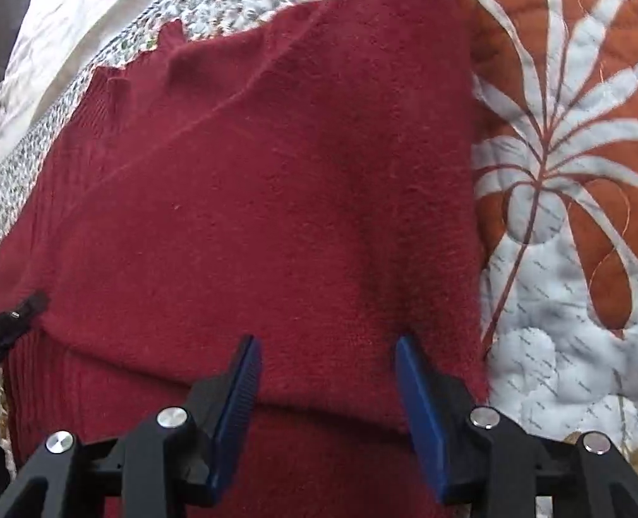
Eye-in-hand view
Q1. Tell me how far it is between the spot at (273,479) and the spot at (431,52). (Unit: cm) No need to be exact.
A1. approximately 17cm

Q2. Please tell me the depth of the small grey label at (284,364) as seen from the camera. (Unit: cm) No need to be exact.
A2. I can't see the small grey label here.

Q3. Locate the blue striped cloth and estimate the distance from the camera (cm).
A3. I don't see any blue striped cloth in this image.

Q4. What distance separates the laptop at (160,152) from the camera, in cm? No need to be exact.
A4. I'd need a view that shows the laptop, and this one doesn't.

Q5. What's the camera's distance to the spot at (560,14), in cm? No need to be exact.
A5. approximately 10cm

